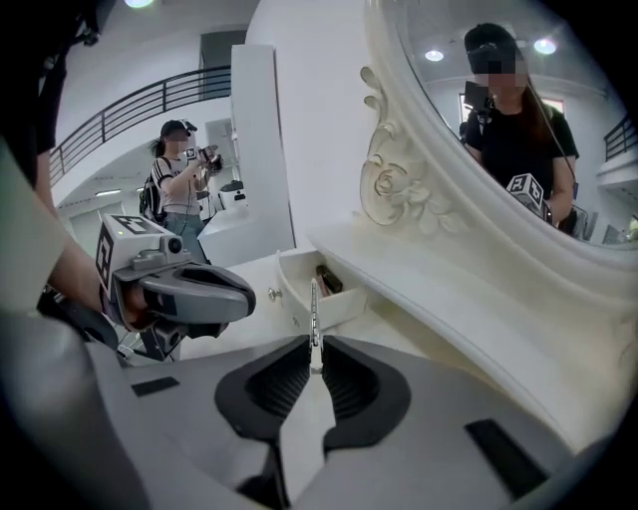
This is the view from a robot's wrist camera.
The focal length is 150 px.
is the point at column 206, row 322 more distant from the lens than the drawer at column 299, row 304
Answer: no
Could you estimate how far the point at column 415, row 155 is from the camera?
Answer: 17.3 centimetres
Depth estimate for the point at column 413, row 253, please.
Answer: 22.1 centimetres
